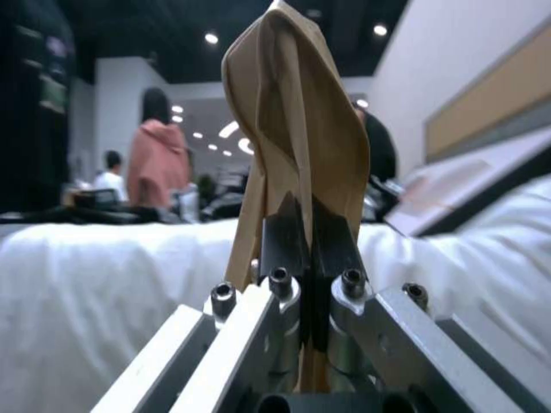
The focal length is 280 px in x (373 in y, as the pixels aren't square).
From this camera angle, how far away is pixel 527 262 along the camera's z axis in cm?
28.2

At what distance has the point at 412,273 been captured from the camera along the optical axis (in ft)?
0.847

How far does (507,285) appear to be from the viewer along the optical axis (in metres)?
0.269
